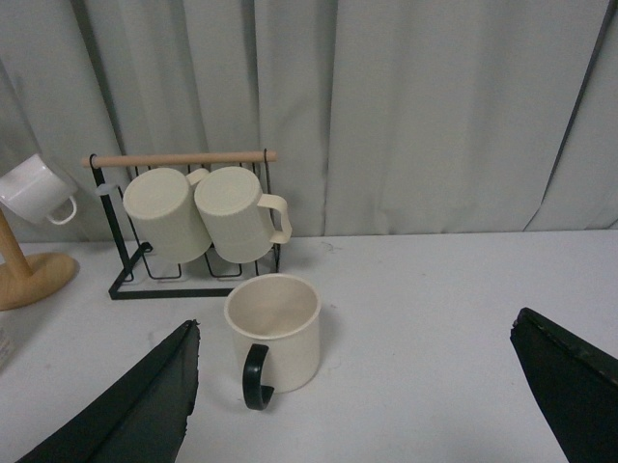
(1) I'd like to know the width of the cup at column 235, row 207. Answer in cm. Reply in plain English.
Solution: The real-world width of the cup at column 235, row 207 is close to 8.8 cm.
(2) Find which of the cup at column 235, row 207 and the small white mug at column 33, row 190 lies farther from the camera. Reply in plain English.
Solution: Comparing the cup at column 235, row 207 with the small white mug at column 33, row 190, the object at greater depth is the small white mug.
